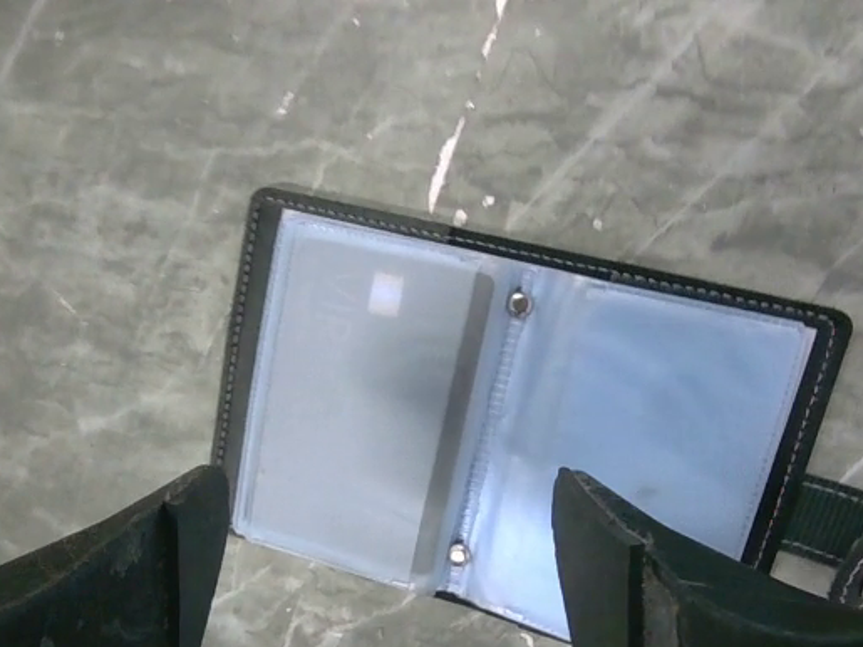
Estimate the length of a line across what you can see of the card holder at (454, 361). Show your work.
Actual size: about 16.0 cm
Opposite edges: (225, 369), (796, 496)
Size in the image = sqrt((796 - 225)^2 + (496 - 369)^2) = 585 px
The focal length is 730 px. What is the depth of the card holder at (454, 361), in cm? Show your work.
Distance from the camera = focal length * actual size / size in the image = 730 * 16.0 / 585 = 20.0 cm
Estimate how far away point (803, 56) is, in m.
0.170
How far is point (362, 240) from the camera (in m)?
0.193
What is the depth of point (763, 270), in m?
0.180
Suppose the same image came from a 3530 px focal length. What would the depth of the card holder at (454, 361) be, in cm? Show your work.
Distance from the camera = focal length * actual size / size in the image = 3530 * 16.0 / 585 = 96.5 cm
